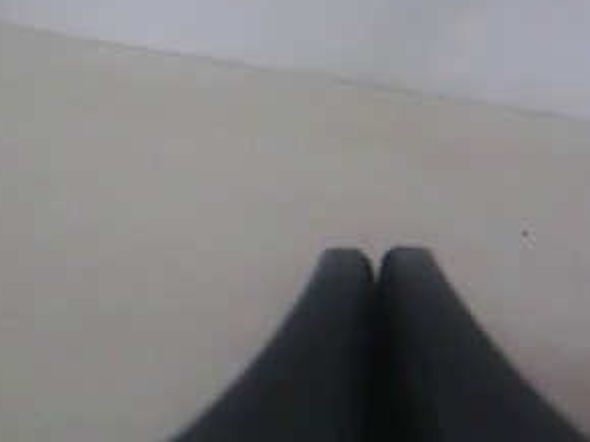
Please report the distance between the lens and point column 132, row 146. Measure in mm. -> 620 mm
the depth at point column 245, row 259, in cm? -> 52.2 cm
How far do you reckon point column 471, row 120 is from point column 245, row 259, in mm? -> 238 mm
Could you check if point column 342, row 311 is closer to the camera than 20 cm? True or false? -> true
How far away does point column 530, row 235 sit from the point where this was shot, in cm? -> 55.5 cm
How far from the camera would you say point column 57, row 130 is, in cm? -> 63.3 cm
